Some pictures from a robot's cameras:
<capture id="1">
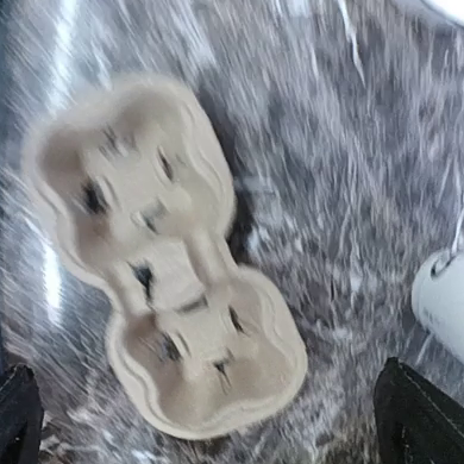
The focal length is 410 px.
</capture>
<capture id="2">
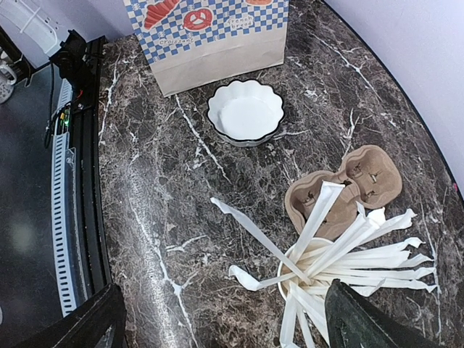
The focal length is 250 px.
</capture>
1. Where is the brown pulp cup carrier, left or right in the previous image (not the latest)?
Left.
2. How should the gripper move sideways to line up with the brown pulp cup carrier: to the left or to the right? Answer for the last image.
Right.
